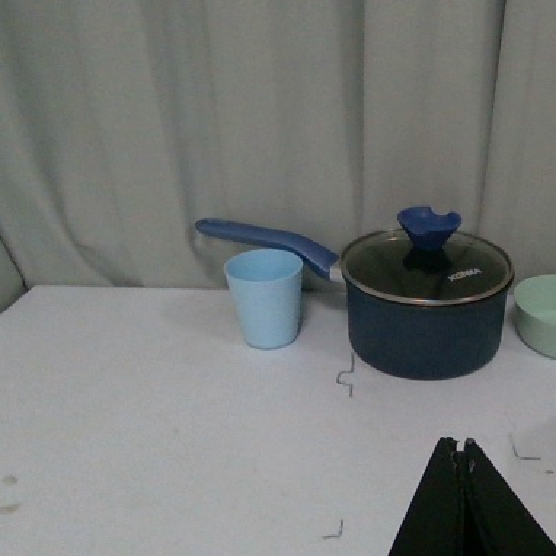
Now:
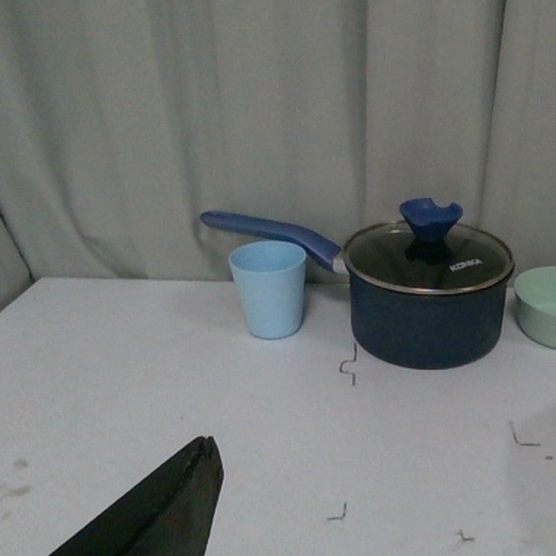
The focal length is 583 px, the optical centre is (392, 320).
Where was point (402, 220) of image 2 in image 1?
[400, 228]
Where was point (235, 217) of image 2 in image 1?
[230, 225]
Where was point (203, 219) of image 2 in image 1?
[198, 226]
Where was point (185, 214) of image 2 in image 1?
[180, 221]
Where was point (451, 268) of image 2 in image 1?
[450, 278]
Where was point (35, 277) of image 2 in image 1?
[28, 285]
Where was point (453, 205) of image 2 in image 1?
[452, 214]
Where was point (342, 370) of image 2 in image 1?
[340, 381]
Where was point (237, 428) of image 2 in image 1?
[232, 441]
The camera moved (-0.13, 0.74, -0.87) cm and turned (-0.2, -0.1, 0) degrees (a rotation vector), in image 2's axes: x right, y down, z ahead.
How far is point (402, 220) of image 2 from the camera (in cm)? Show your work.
In image 1: (400, 228)
Lens distortion: small
Corrected for the turn = (400, 228) rotated by (0.2, 0.1, 0) degrees = (401, 226)
Parallax in y = 226 - 220 = 6 px, too small to triangulate
Depth ≈ 63.9 cm
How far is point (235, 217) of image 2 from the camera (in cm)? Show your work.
In image 1: (230, 225)
Lens distortion: small
Corrected for the turn = (230, 225) rotated by (0.2, 0.1, 0) degrees = (231, 223)
Parallax in y = 223 - 217 = 6 px, too small to triangulate
Depth ≈ 63.0 cm
